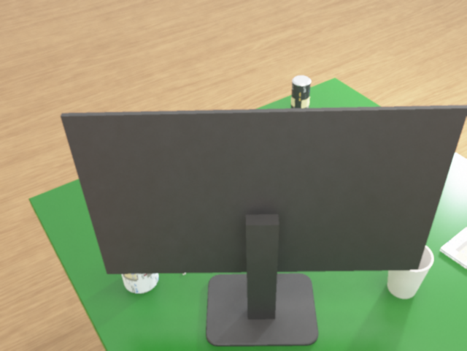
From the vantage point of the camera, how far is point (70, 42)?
11.993 feet

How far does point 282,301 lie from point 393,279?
0.229 meters

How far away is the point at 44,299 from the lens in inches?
79.43

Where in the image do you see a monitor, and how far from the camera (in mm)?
[263, 201], 866 mm

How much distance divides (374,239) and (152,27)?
3.216 m

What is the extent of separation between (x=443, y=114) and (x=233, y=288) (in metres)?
0.563

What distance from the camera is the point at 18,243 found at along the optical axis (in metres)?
2.239

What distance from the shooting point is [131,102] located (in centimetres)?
304.8

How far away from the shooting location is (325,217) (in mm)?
890

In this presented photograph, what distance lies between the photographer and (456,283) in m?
1.106

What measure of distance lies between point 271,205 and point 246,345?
30.7 cm

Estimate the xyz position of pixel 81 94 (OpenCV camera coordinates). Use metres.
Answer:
(-0.910, -0.482, 3.130)

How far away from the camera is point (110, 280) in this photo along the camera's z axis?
3.732 feet

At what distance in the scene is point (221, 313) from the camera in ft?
3.460

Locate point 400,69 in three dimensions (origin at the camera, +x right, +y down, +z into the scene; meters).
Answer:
(1.033, -0.653, 3.243)

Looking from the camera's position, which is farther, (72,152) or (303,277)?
(303,277)

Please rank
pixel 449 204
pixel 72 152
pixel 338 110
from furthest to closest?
pixel 449 204 > pixel 72 152 > pixel 338 110
